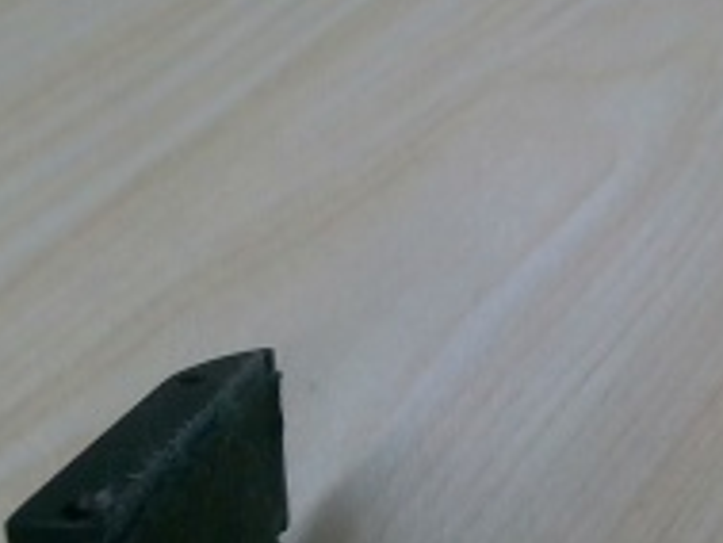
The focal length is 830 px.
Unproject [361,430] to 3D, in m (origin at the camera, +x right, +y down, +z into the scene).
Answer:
(0.000, 0.022, 0.117)

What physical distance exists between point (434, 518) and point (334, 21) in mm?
98

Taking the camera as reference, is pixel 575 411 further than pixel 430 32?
No

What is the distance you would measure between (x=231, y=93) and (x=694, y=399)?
3.80 inches

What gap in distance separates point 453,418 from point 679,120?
67 mm

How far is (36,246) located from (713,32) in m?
0.122

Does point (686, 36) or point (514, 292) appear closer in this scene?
point (514, 292)

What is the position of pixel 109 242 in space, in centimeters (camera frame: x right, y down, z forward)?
(-3.9, -0.4, 14.3)

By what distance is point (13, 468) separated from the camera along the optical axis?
0.123m

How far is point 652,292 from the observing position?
120 millimetres

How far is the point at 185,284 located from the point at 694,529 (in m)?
0.084

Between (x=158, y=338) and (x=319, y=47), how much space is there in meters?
0.063

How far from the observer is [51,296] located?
0.139m

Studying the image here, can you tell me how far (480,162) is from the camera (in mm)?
140

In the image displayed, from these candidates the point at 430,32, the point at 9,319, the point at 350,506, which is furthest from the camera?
the point at 430,32

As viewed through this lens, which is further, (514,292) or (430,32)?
(430,32)

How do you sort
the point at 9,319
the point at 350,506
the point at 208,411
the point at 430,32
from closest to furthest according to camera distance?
the point at 208,411
the point at 350,506
the point at 9,319
the point at 430,32

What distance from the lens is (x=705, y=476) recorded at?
104 mm

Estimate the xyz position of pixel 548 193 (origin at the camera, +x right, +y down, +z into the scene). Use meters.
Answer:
(0.031, -0.013, 0.134)

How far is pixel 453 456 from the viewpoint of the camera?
0.112m

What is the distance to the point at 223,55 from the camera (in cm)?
16.3

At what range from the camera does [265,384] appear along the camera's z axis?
0.307 feet

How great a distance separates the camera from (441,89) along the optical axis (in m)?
0.150
